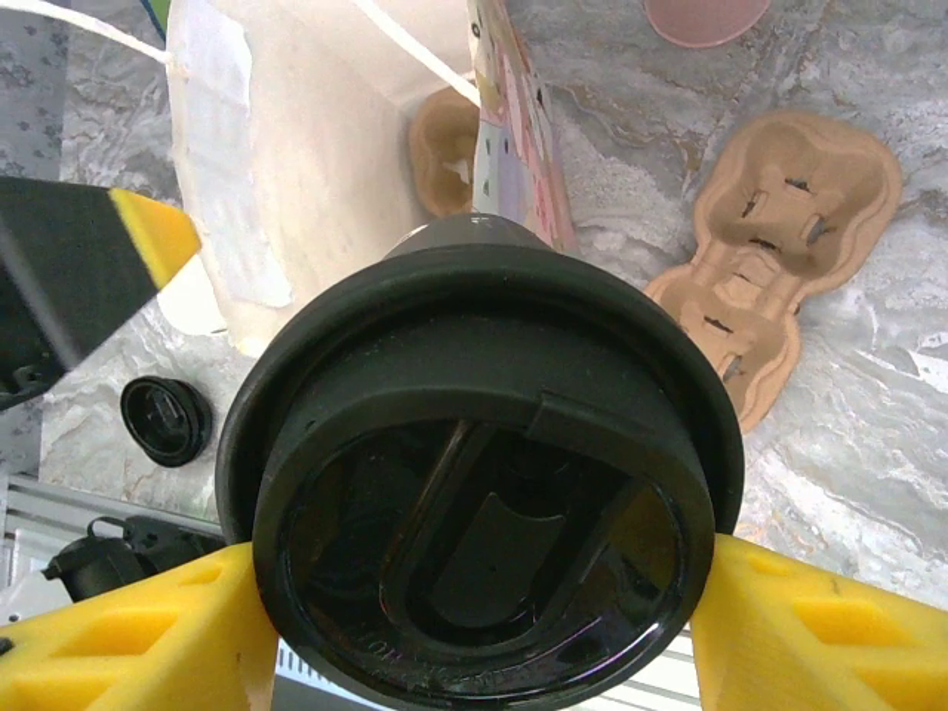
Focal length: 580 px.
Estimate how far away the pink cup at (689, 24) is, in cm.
40.8
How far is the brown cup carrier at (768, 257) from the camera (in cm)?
35.6
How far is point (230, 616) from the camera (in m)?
0.076
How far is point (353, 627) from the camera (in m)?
0.088
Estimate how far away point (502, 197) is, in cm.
22.2
